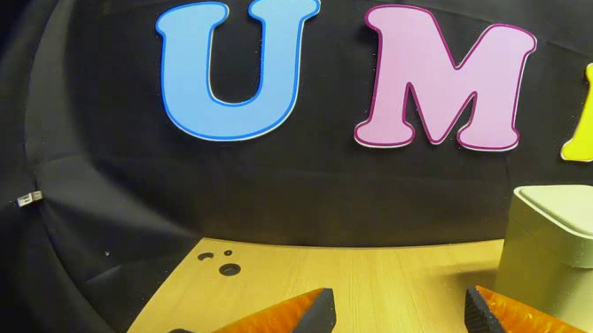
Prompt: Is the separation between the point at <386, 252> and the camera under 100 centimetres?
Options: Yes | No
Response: Yes

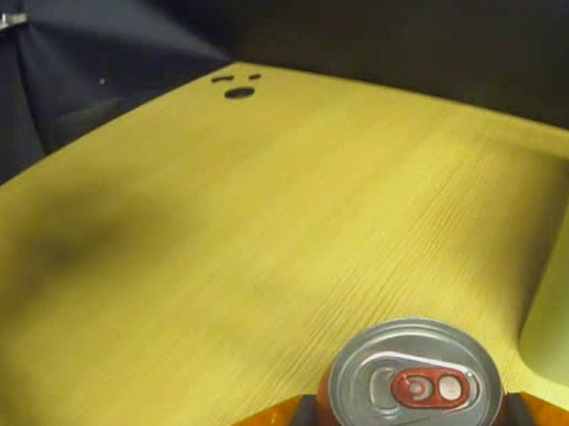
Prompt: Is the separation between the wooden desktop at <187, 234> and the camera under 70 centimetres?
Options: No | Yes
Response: Yes

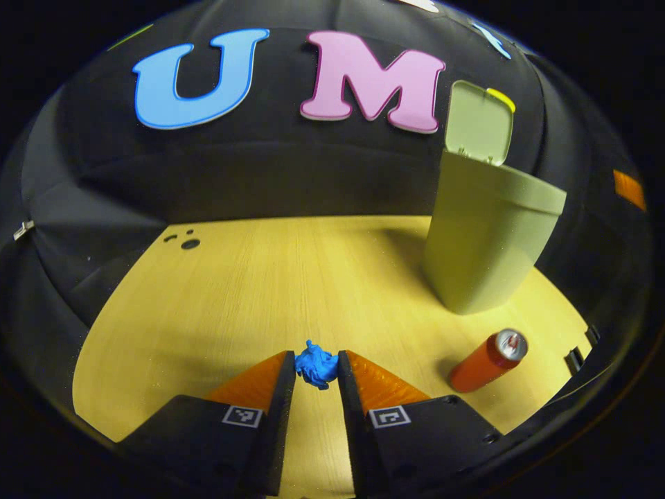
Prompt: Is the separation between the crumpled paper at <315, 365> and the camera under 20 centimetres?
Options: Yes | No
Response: Yes

